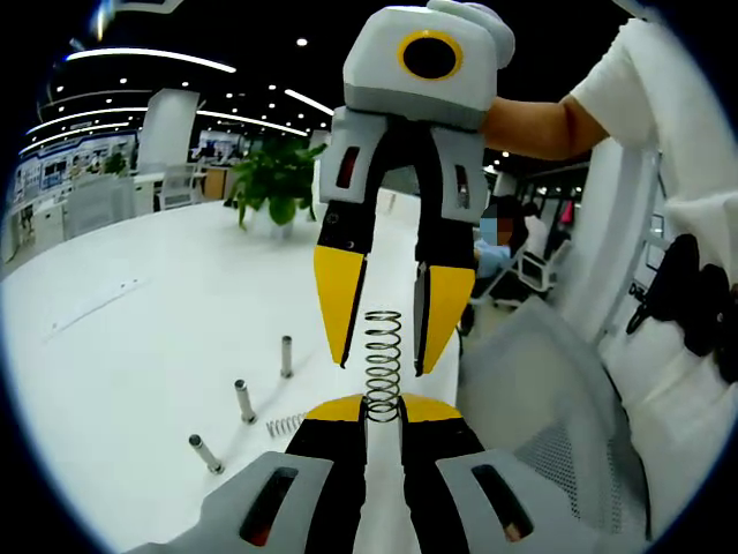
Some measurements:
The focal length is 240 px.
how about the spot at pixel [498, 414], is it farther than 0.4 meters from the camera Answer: No.
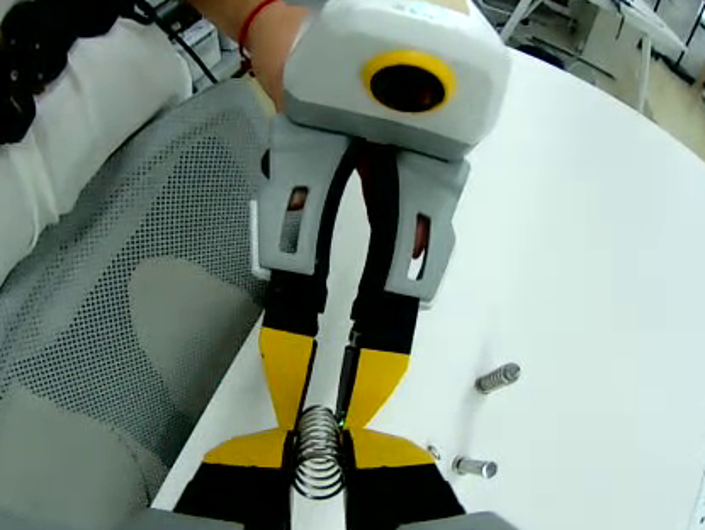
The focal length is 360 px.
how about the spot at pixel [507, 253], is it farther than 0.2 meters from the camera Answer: Yes.
